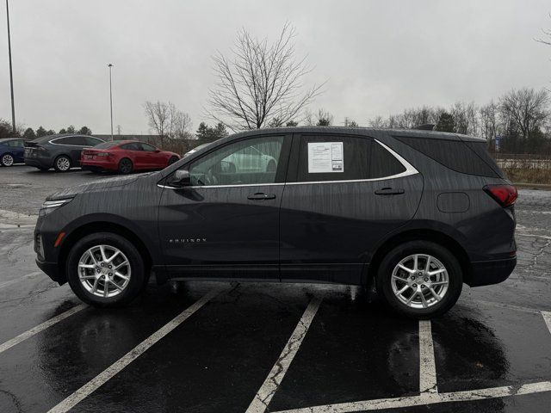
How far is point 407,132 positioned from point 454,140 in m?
0.44

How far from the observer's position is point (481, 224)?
3973mm

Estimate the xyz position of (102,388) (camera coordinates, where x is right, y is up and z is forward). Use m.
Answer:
(-1.17, -1.23, 2.98)

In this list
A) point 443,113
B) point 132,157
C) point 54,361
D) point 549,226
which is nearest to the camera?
point 54,361

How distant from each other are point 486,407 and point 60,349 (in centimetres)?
316

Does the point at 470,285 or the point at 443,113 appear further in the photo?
the point at 443,113

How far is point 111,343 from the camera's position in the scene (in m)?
3.67

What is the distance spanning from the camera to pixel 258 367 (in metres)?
3.28

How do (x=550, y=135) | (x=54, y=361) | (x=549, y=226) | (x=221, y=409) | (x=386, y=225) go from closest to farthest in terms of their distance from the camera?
(x=221, y=409) < (x=54, y=361) < (x=386, y=225) < (x=549, y=226) < (x=550, y=135)

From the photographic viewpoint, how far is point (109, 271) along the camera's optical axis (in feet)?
14.1

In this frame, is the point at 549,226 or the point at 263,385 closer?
the point at 263,385

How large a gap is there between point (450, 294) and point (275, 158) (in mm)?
2037

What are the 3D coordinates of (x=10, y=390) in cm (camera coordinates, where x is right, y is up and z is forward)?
(-176, -122, 294)

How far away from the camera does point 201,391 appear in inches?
116

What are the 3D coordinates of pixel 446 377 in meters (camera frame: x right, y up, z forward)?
(1.22, -1.22, 3.16)

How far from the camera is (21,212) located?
1041 cm

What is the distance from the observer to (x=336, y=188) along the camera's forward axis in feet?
13.3

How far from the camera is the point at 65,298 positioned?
15.7 ft

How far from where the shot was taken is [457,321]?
420 cm

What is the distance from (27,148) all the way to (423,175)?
19497mm

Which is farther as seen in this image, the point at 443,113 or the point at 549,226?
the point at 443,113

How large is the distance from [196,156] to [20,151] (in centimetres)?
2194

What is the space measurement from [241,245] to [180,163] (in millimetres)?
986
